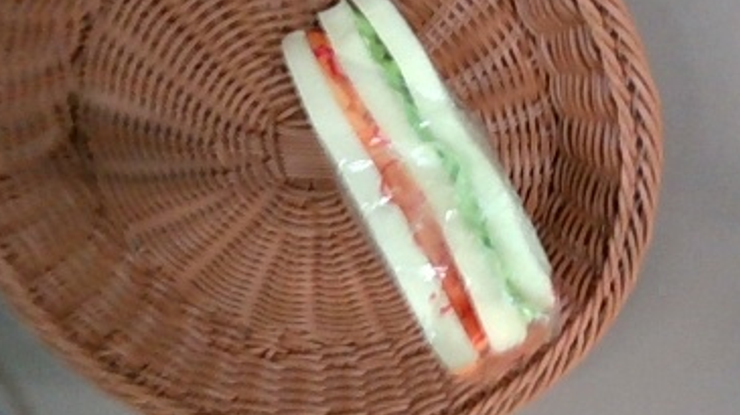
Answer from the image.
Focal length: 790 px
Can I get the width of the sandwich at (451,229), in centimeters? 5.0 cm
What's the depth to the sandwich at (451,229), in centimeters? 26.6 cm
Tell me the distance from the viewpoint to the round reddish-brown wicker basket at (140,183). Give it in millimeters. 361 mm
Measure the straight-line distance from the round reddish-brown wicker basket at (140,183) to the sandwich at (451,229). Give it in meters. 0.172 m
